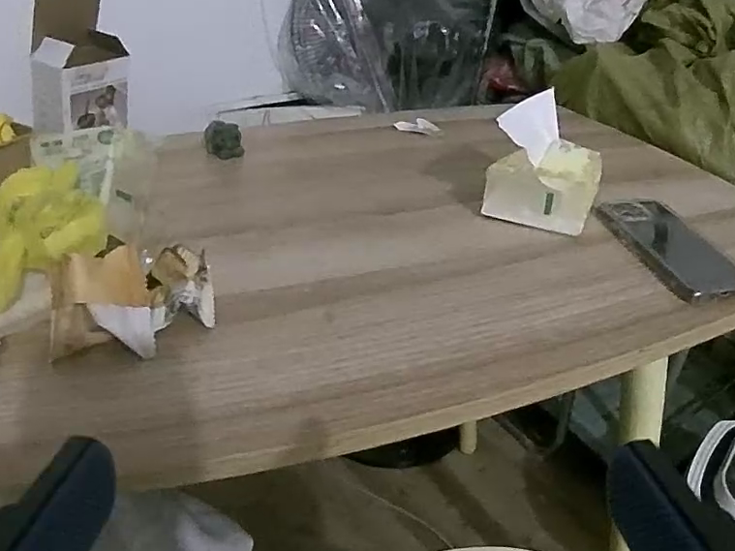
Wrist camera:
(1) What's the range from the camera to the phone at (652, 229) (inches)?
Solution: 18.6
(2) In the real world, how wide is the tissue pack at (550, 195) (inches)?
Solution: 3.8
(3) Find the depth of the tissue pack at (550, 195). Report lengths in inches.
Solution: 18.8
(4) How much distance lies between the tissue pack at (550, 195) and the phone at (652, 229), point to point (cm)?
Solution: 10.0
